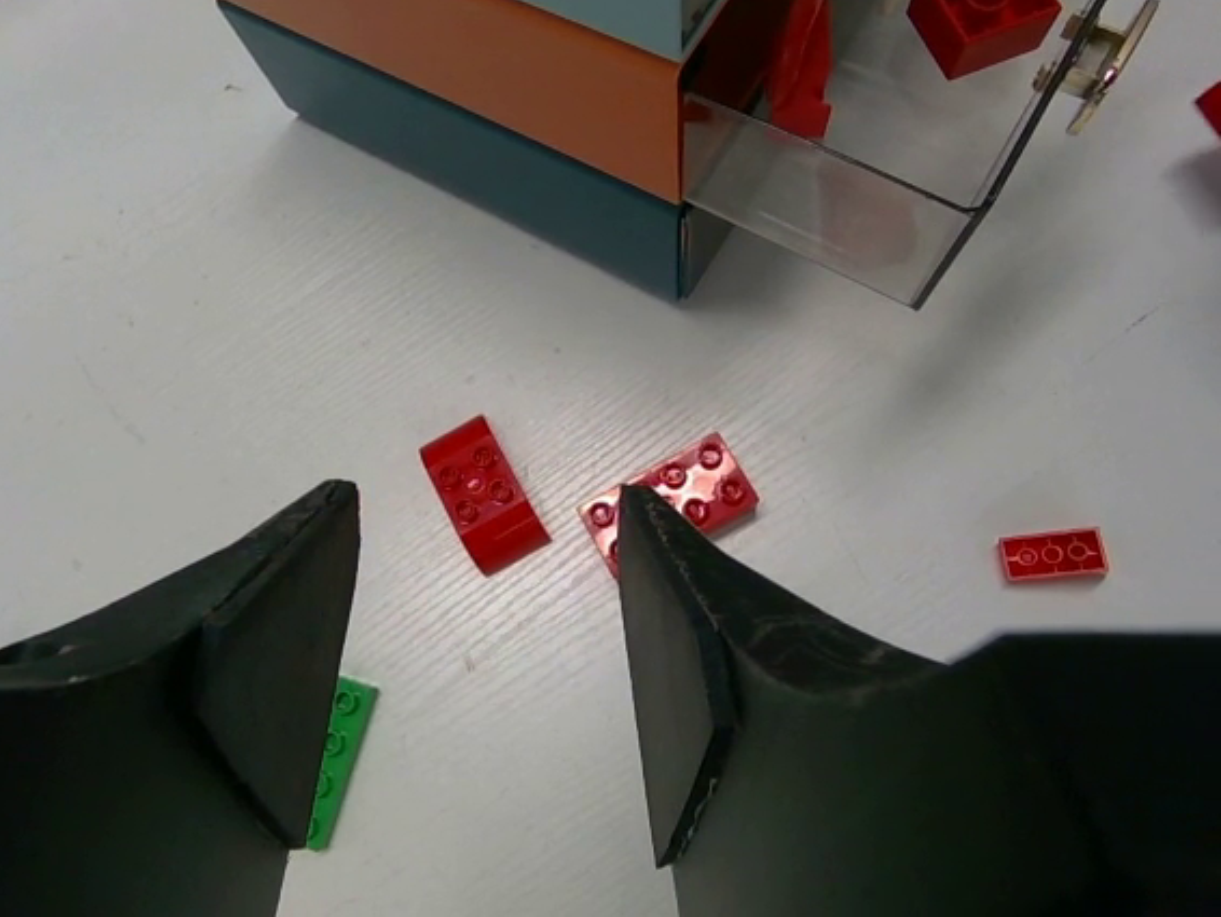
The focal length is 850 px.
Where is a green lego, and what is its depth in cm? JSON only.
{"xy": [354, 700], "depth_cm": 33.6}
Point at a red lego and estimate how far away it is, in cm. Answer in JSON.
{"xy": [984, 9], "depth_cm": 26.6}
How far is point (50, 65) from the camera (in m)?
0.49
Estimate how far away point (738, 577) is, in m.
0.10
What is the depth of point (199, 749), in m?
0.08
